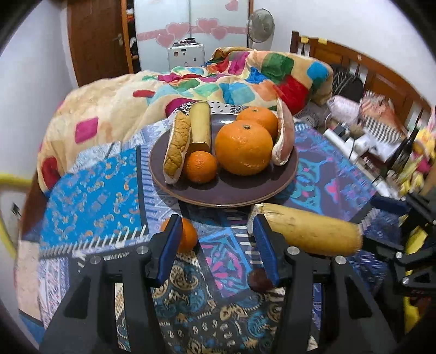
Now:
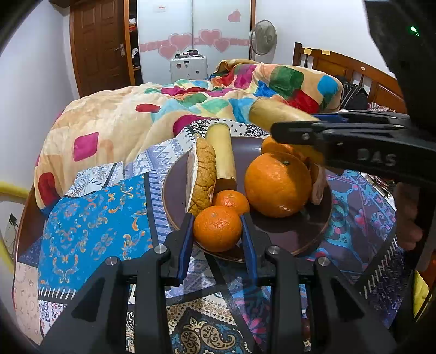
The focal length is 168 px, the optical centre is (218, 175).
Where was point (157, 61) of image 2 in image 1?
[154, 50]
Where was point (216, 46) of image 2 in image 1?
[214, 35]
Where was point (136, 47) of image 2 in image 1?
[134, 36]
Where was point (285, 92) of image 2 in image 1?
[277, 78]
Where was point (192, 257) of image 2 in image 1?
[169, 208]
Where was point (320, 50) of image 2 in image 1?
[317, 39]
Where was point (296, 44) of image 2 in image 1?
[293, 33]
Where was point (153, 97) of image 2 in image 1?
[150, 84]
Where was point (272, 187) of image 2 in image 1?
[233, 146]
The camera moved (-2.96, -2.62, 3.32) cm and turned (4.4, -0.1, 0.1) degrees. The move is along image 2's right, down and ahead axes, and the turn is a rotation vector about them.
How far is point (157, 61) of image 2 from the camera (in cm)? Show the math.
In image 1: (154, 50)
Lens distortion: too large to triangulate
Estimated depth ≈ 142.9 cm
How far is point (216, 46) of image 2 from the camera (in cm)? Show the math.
In image 1: (214, 35)
Lens distortion: too large to triangulate
Estimated depth ≈ 153.9 cm
